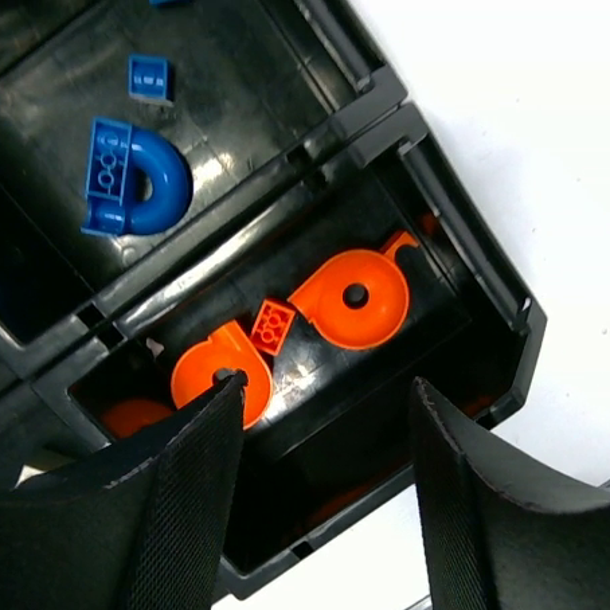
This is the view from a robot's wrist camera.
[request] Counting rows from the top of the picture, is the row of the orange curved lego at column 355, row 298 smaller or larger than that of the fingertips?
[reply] The row number is smaller for the orange curved lego at column 355, row 298.
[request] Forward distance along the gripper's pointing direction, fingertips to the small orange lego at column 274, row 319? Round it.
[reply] Ignoring sideways offset, the small orange lego at column 274, row 319 is ahead of the fingertips along the gripper's pointing direction by 8 centimetres.
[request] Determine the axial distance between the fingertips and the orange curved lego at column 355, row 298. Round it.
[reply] The axial distance from the jaws to the orange curved lego at column 355, row 298 is 9 centimetres.
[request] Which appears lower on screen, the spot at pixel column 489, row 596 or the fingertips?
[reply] In the frame, the spot at pixel column 489, row 596 appears lower than the fingertips.
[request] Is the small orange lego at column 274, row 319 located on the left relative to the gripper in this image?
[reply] yes
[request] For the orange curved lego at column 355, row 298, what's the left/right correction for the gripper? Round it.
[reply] The left/right displacement of the orange curved lego at column 355, row 298 relative to the tool tip is 1 centimetre to the right.
